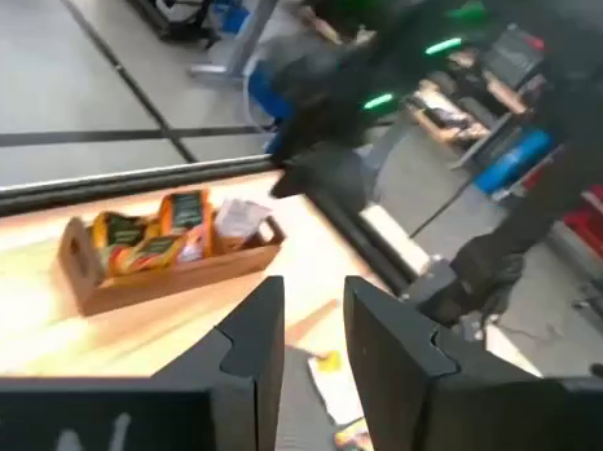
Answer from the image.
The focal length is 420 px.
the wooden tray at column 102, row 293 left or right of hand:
Left.
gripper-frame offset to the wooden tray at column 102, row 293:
Left by 17.3 cm, down by 13.6 cm, forward by 24.4 cm.
